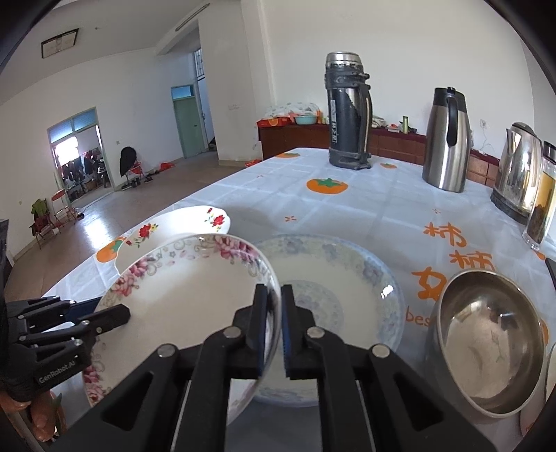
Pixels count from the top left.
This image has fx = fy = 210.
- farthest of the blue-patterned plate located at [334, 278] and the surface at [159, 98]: surface at [159, 98]
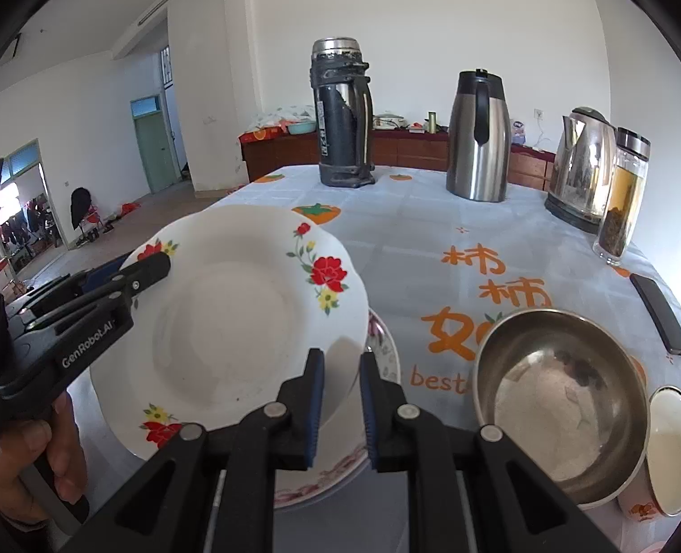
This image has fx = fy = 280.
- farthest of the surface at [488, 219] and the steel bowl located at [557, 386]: surface at [488, 219]
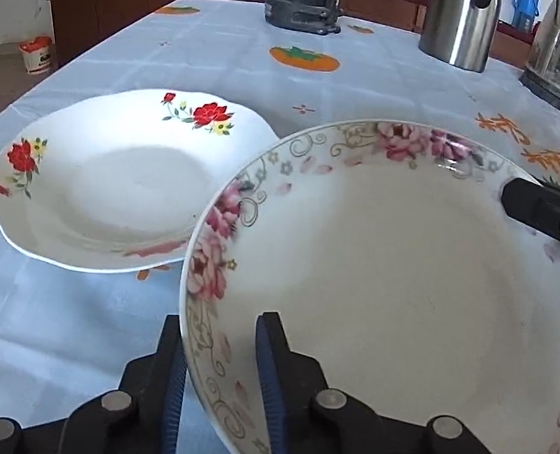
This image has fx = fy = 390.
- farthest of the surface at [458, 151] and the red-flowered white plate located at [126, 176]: red-flowered white plate located at [126, 176]
